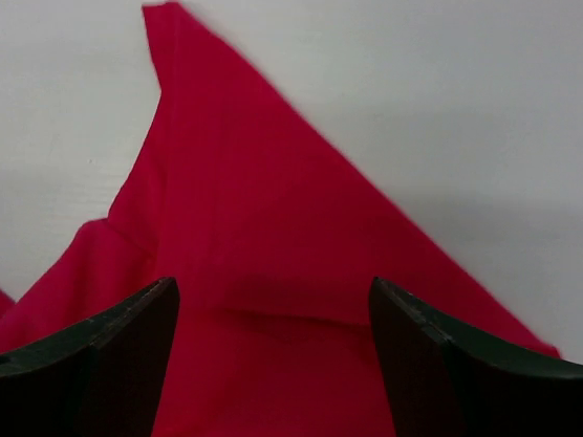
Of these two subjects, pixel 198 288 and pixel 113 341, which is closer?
pixel 113 341

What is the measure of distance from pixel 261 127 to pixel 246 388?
0.12m

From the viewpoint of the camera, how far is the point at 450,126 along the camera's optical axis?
7.86 inches

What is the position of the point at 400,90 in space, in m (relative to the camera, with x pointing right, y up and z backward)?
(0.052, 0.061, -0.201)

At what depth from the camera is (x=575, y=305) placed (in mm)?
194

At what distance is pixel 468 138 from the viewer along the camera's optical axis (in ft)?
0.65

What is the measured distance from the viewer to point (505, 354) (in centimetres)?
7.7

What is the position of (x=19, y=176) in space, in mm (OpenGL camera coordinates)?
(-142, 22, -208)

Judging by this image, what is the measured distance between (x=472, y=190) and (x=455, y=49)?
0.221ft

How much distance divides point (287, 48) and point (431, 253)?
0.12 meters

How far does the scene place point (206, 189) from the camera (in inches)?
7.84

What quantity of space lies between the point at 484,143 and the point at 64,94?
0.691ft

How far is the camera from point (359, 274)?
0.19 m

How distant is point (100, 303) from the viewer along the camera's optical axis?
0.19 meters

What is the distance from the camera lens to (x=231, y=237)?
19.7cm

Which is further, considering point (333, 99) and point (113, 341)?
point (333, 99)

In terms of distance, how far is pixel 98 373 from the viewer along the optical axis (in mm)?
81

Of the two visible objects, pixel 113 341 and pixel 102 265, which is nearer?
pixel 113 341

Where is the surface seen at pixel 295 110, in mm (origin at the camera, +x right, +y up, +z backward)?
(2, 52, -201)

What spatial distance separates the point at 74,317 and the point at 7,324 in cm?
3.1

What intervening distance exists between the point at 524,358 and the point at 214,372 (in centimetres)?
14.9
